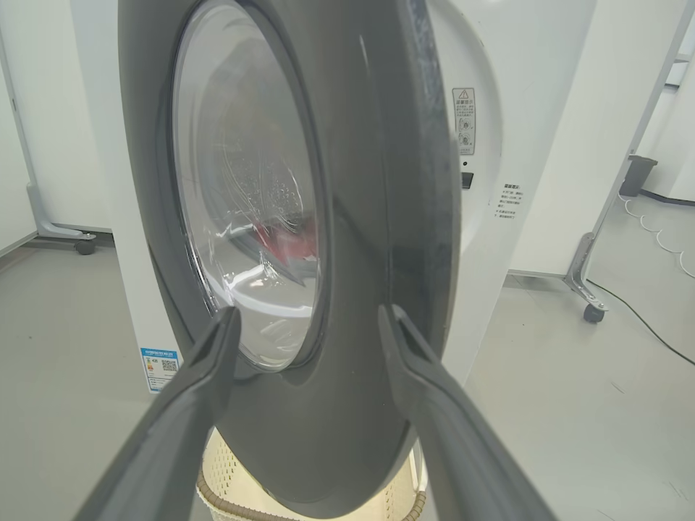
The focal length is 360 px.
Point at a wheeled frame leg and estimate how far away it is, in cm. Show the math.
Pixel: (594, 313)
Opposite edges: (577, 247), (589, 322)
Span in pixels = √((589 - 577)² + (322 - 247)²) = 76 px
Physical span ≈ 23.1 cm
Depth = focal length × physical span / span in pixels = 360 × 23.1 / 76 = 109.4 cm
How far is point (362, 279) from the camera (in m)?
0.15
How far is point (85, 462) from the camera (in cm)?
50.7
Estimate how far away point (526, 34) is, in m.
0.35
